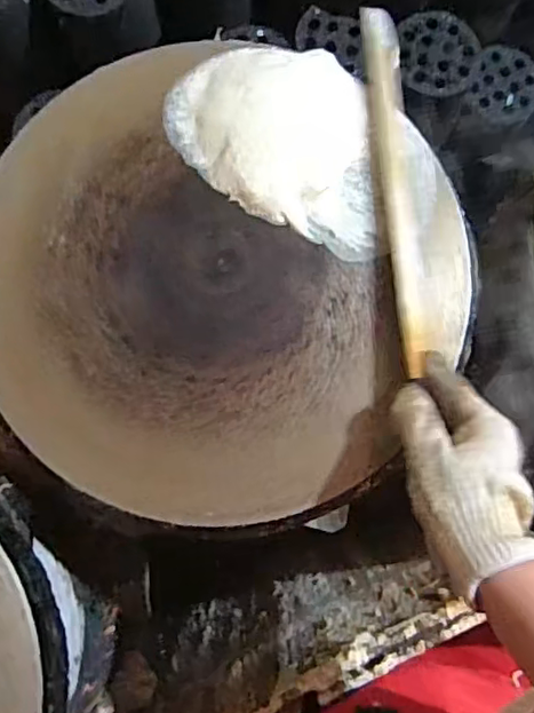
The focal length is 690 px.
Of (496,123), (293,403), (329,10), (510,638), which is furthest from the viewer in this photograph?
(496,123)

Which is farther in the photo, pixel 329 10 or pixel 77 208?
pixel 329 10

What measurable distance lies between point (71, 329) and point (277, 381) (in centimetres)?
15.9

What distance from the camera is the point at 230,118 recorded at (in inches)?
21.33

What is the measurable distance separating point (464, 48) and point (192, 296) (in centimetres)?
45.3

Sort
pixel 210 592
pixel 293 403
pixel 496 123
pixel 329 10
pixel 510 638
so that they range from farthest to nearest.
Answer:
pixel 210 592, pixel 496 123, pixel 329 10, pixel 293 403, pixel 510 638

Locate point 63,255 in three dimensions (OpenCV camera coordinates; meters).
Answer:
(-0.154, -0.076, 0.538)

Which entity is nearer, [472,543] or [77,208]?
[472,543]

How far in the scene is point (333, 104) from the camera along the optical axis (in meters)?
0.555

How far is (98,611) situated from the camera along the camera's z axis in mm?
677

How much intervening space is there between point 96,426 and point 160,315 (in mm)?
95

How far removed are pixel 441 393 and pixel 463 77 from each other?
436 mm

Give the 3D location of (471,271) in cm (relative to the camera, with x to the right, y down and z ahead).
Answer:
(16.5, -6.8, 54.2)

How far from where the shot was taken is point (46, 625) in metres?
0.511

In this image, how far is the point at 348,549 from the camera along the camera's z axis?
3.146ft

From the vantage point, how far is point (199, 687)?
0.736 meters

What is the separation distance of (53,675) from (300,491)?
222mm

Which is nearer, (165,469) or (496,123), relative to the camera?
(165,469)

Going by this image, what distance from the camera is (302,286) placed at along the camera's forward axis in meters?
0.524

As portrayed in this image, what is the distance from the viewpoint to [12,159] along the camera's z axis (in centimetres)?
55.3

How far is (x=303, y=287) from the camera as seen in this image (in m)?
0.523

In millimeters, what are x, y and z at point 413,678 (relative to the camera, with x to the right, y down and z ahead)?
(125, 274, 570)

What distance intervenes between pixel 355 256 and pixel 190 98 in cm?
18.5
